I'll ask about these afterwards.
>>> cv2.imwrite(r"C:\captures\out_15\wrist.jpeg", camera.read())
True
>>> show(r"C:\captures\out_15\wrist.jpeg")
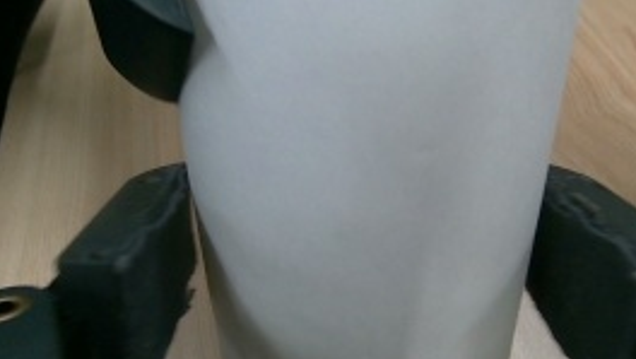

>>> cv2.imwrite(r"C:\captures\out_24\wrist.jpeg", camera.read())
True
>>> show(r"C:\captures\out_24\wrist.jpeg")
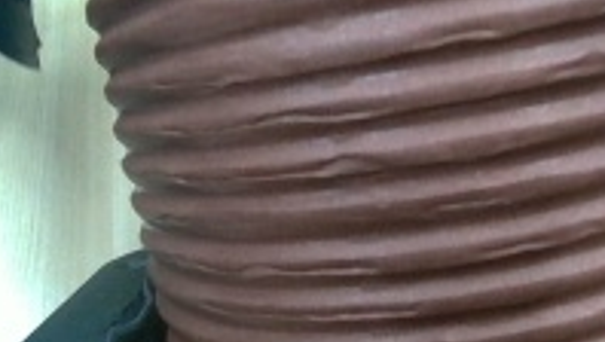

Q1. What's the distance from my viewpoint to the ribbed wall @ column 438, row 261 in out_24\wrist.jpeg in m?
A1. approximately 0.051 m

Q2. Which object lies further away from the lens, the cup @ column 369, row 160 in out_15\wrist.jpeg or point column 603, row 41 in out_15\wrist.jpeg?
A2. point column 603, row 41 in out_15\wrist.jpeg

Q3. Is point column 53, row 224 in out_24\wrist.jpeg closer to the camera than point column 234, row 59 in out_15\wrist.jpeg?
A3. no

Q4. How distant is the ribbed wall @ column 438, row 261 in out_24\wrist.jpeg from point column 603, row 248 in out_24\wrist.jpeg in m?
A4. approximately 0.013 m

